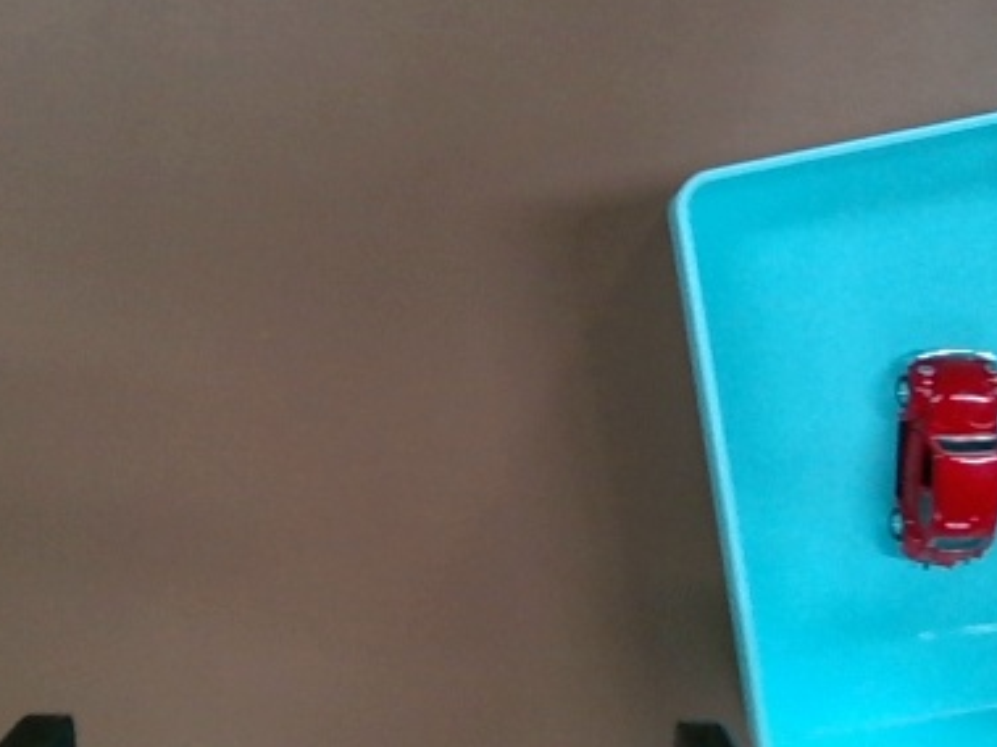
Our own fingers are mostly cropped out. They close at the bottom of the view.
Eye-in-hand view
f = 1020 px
Relative to the end effector, the toy at (950, 456) falls on the right.
Counting only the direction the gripper points, the toy at (950, 456) is ahead of the jaw tips by 12.1 inches.
